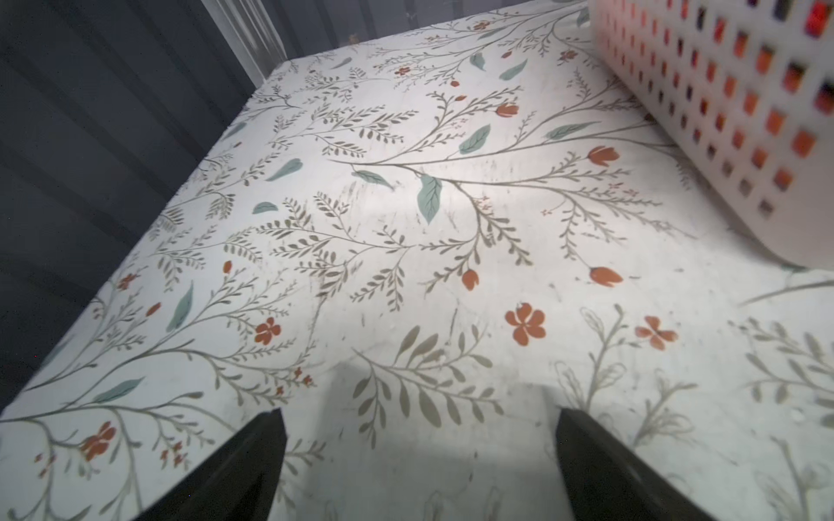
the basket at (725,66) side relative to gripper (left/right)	right
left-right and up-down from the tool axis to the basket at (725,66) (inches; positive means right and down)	(4.1, -3.9)
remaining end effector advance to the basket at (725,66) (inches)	2.1
